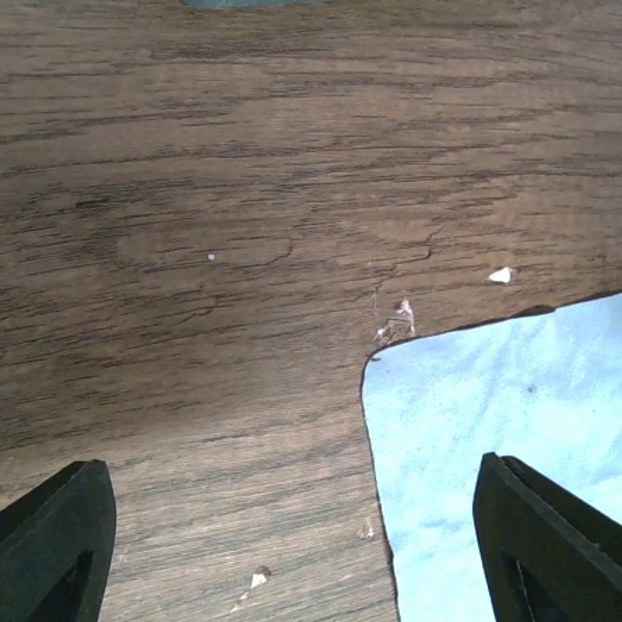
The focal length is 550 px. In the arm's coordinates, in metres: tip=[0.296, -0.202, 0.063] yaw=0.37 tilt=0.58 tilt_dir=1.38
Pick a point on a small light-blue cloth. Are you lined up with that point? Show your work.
Small light-blue cloth: pixel (586, 390)
Spot straight below the gripper: (228, 431)
Gap right in the image ≈ 0.124 m
Gap up in the image ≈ 0.004 m
Image right, in the arm's axes = (cos(yaw), sin(yaw)) = (cos(0.37), sin(0.37)) = (0.932, 0.362)
Image up, in the arm's axes = (-sin(yaw), cos(yaw)) = (-0.362, 0.932)
Move = gap right * image right + gap up * image up = 0.124 * (0.932, 0.362) + 0.004 * (-0.362, 0.932) = (0.114, 0.049) m
Goal = tip + move = (0.296, -0.202) + (0.114, 0.049) = (0.410, -0.153) m
Length of the move = sqrt(0.114^2 + 0.049^2) = 0.124 m
Lined up (within 0.02 m)? 0.124 >= 0.02, so no
